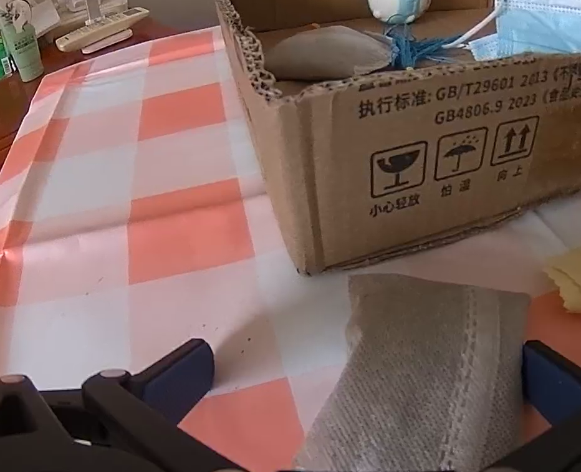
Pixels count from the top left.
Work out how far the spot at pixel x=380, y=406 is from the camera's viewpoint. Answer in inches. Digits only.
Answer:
4.7
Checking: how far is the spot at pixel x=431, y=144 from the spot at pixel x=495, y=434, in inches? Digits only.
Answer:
3.7
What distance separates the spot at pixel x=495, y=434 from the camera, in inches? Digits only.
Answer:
4.4
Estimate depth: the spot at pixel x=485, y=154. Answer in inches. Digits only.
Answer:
6.1
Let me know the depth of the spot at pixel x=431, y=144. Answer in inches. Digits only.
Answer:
5.7
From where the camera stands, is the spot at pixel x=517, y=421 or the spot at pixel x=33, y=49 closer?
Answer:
spot at pixel x=517, y=421
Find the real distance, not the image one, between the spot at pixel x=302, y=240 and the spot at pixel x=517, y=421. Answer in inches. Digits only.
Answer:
3.6
